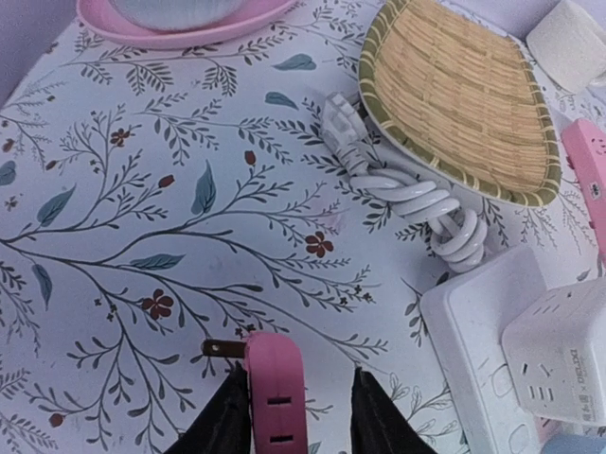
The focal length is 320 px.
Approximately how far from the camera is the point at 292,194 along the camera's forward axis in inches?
7.09

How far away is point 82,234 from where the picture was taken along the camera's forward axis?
0.154m

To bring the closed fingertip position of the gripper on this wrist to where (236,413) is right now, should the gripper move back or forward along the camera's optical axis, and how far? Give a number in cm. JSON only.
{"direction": "back", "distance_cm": 2.0}

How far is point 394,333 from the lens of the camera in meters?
0.163

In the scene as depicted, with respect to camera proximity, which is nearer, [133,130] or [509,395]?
[509,395]

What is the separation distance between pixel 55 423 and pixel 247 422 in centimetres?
13.0

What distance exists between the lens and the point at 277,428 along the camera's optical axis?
7.6 cm

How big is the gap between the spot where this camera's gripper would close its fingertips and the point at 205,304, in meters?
0.077

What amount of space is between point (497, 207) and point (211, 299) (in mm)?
198

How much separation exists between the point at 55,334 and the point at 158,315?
6.4 cm

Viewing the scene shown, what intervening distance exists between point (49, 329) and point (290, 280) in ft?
0.454

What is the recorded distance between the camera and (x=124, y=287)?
0.149 metres

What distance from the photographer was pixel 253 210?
17.3 cm

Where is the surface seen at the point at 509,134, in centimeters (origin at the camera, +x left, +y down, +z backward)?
(-16.6, -7.0, -21.2)

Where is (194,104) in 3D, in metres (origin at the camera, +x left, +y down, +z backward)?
(0.068, -0.076, -0.190)

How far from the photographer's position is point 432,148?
184 mm

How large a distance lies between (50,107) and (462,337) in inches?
11.66

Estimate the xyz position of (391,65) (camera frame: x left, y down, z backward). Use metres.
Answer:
(-0.064, -0.110, -0.202)

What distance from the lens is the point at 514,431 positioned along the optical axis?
12.3 centimetres

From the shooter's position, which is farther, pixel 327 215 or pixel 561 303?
pixel 327 215

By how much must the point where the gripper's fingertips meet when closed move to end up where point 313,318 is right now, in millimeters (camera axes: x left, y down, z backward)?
(-7, -3, -66)

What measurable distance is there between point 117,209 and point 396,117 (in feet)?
0.562

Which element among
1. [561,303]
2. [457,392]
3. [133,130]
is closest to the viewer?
[561,303]

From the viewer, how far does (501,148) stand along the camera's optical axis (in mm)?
208

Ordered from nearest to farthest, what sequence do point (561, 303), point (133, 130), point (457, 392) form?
point (561, 303)
point (457, 392)
point (133, 130)

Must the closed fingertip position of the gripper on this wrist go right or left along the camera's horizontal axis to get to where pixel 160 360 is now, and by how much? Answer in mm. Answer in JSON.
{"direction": "left", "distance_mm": 70}

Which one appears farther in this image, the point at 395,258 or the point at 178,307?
the point at 395,258
